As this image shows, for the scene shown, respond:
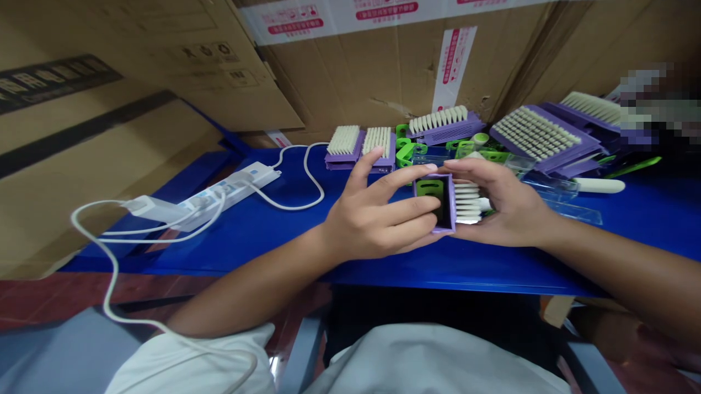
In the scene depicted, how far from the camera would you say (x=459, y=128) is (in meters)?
0.304

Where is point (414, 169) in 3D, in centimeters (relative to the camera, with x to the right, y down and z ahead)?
(5.2, -2.9, 13.5)

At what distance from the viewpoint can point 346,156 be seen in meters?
0.359

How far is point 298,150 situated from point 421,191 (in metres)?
0.413

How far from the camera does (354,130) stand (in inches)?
15.03

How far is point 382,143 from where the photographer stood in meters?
0.333

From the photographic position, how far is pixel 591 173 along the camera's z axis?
233mm

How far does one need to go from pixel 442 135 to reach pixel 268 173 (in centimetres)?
37.6

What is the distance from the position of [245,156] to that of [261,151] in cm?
4.4

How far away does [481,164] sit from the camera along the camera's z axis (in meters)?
0.120

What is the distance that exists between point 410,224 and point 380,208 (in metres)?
0.029

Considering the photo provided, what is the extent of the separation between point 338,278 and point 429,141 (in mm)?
354

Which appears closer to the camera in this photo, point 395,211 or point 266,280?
point 395,211

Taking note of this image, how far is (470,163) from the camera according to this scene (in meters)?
0.124

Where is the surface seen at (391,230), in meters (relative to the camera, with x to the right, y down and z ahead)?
(0.031, 0.033, 0.127)

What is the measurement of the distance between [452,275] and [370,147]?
11.59 inches

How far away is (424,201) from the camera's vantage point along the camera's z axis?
0.449 ft

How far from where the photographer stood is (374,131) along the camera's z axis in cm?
35.9

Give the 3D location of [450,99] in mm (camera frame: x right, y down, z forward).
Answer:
(198, -254, 316)
